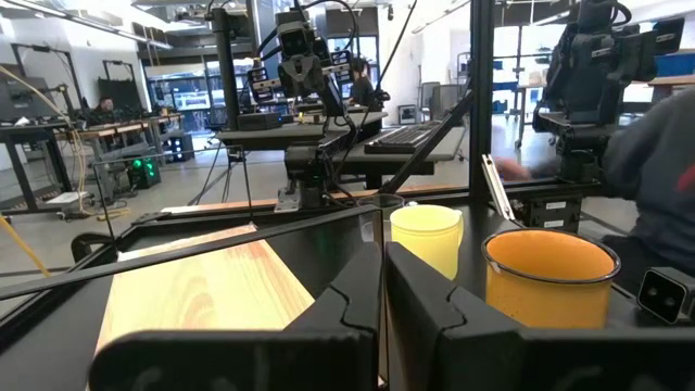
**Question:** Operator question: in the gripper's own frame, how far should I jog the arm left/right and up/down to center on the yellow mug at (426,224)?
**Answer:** right 3.3 inches, down 5.0 inches

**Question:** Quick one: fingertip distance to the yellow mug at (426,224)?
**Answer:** approximately 13.7 inches

